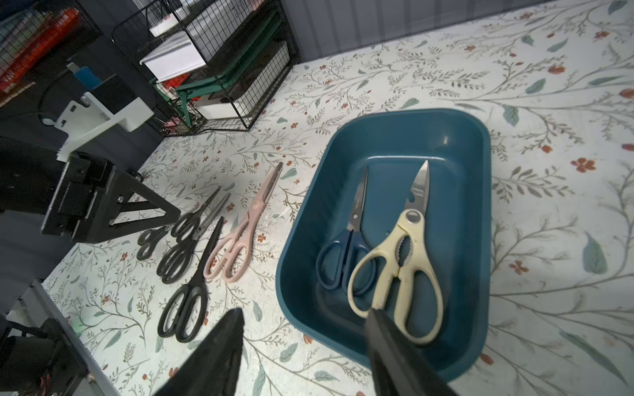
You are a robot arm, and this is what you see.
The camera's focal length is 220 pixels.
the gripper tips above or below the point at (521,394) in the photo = above
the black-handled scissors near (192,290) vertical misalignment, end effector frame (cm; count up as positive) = -18
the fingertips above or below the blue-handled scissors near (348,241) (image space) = below
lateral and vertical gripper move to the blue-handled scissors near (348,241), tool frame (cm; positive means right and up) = 5, -8
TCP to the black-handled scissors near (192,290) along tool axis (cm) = 17
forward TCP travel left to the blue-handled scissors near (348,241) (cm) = 15
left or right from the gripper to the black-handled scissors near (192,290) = left
